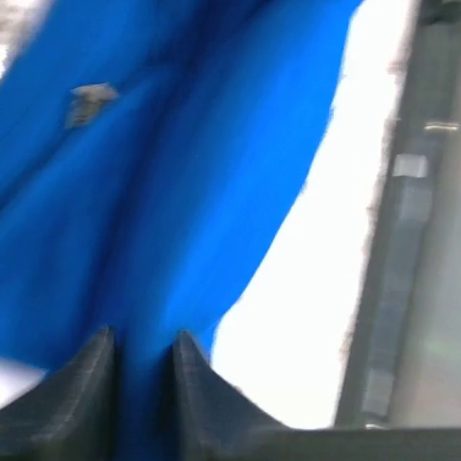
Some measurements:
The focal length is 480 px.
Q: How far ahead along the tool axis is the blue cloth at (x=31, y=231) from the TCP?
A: 2.8 cm
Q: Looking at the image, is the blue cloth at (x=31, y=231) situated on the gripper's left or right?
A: left
